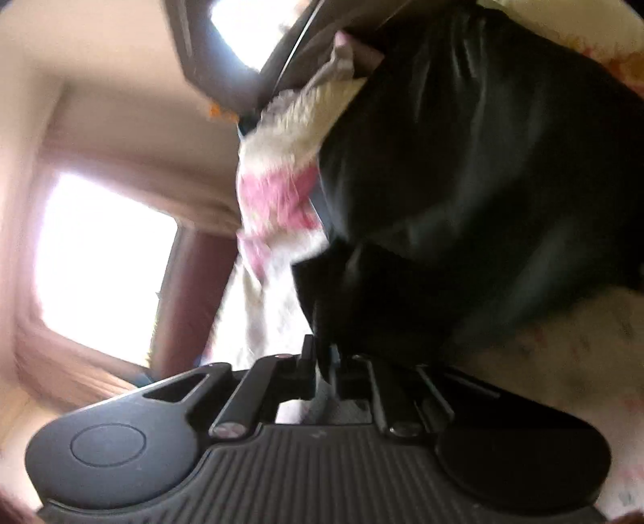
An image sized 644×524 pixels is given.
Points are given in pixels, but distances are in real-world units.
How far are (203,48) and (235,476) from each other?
1.030 meters

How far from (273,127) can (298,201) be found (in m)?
0.275

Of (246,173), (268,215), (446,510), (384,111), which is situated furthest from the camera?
(246,173)

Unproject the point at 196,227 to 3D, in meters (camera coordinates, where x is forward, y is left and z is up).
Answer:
(2.073, 0.889, 0.321)

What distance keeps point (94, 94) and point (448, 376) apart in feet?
9.171

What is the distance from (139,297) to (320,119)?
8.139 ft

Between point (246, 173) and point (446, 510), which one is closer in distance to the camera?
point (446, 510)

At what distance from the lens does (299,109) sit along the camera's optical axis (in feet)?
1.704

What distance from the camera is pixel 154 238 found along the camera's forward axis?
2.249m

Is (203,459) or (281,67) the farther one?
(281,67)

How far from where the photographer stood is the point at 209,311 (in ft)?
7.290

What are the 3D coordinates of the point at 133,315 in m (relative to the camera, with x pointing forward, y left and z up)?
(2.321, 1.652, -0.404)

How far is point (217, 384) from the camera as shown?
2.91 inches

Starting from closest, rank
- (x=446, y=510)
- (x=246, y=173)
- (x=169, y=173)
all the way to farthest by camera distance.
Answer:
(x=446, y=510)
(x=246, y=173)
(x=169, y=173)

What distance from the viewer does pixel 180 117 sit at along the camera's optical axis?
6.154ft

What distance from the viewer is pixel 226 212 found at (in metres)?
2.082

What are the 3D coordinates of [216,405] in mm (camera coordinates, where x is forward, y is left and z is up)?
(68, 26, -34)

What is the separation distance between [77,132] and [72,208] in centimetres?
67.4

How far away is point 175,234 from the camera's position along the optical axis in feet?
7.194

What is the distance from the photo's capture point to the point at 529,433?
4.7 centimetres

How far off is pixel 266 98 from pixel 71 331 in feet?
8.985

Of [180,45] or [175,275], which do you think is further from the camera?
[175,275]

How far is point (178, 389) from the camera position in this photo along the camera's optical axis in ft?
0.234
